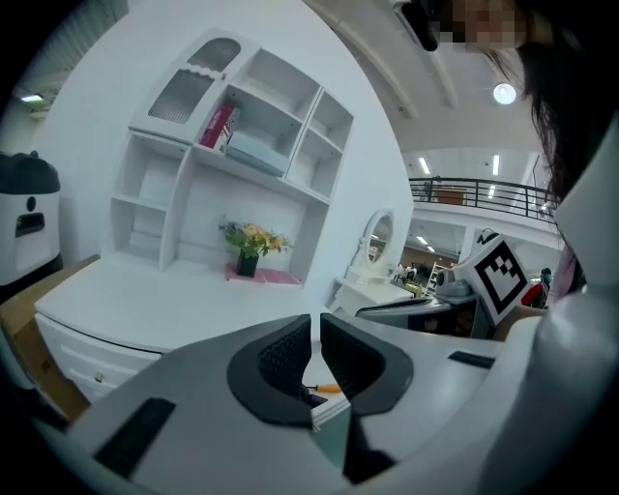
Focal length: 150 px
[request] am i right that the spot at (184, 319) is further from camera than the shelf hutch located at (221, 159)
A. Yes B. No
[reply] B
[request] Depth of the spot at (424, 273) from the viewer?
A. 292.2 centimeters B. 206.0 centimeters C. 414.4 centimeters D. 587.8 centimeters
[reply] D
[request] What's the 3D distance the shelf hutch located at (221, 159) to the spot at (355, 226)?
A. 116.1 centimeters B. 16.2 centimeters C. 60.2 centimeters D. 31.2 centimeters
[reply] A
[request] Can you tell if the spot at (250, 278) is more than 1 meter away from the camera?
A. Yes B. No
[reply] B
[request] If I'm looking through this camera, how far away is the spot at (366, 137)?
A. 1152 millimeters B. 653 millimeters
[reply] A
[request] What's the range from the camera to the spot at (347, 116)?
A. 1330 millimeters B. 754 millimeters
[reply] B
